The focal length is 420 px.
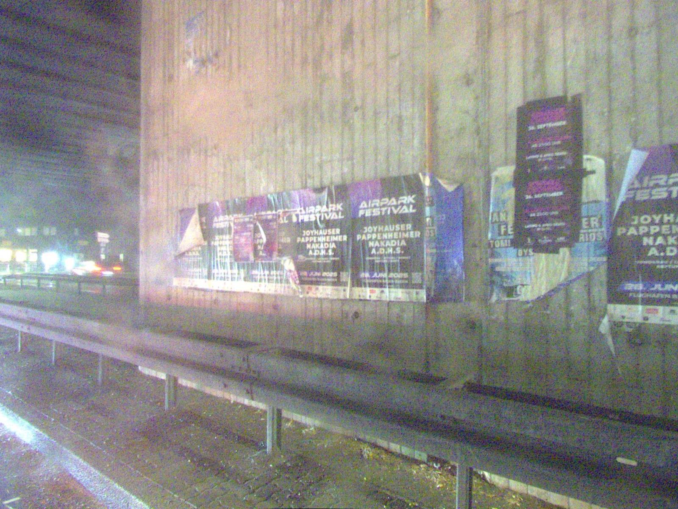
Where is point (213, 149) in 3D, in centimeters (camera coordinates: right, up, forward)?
(-125, 102, 411)

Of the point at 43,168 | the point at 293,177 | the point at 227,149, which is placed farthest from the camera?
the point at 43,168

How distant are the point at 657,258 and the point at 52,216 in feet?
218

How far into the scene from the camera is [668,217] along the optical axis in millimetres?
2104

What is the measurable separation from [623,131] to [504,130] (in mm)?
581

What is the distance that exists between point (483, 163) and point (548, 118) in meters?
0.40

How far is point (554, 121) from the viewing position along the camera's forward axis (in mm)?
2391

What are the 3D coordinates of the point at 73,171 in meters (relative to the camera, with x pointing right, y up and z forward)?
(-10.71, 3.24, 16.35)

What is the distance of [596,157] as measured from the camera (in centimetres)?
229

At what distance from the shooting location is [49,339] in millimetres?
7003

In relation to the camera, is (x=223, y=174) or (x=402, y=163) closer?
(x=402, y=163)

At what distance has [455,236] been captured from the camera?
274 centimetres

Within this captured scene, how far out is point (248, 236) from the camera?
3.77 meters

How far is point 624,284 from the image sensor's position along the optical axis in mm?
2177

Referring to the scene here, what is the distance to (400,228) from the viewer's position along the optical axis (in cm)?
292

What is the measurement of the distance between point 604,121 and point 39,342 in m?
8.00

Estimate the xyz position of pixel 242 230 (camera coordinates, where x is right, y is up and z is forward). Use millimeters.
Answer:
(-894, 214, 3832)

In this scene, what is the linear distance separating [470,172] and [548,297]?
854mm

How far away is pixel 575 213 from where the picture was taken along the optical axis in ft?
7.59

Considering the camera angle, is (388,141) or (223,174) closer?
(388,141)

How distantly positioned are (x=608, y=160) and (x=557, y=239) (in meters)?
0.45

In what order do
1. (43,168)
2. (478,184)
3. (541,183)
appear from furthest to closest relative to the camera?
(43,168) → (478,184) → (541,183)

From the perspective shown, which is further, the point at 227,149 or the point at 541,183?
the point at 227,149
